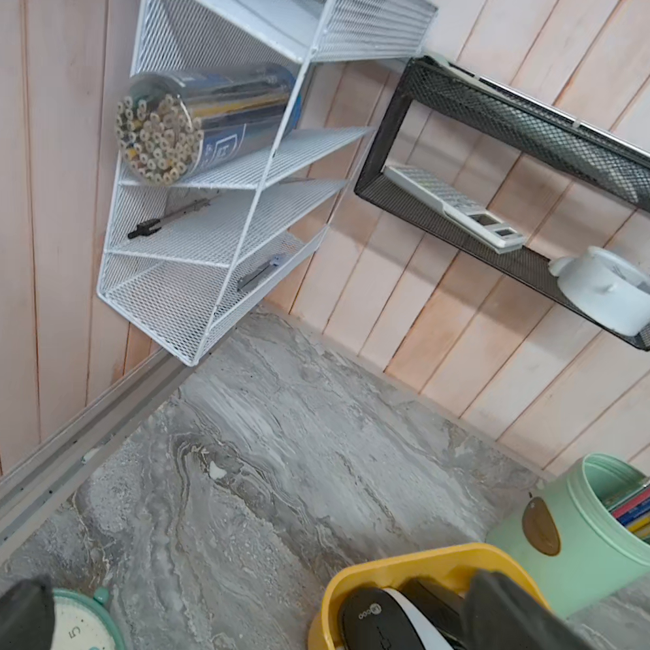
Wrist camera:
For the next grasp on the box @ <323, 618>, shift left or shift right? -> right
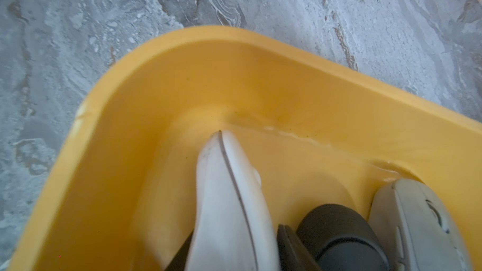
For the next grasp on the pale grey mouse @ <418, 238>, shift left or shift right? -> right
